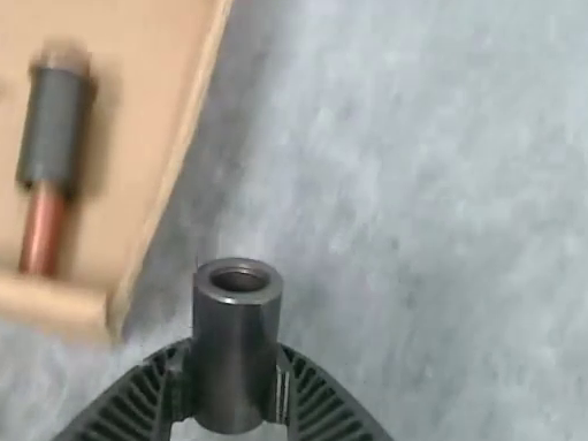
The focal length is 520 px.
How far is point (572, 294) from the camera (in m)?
0.20
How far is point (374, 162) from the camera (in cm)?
20.1
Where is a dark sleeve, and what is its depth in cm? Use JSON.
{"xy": [234, 336], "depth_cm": 10.2}
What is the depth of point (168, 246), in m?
0.17
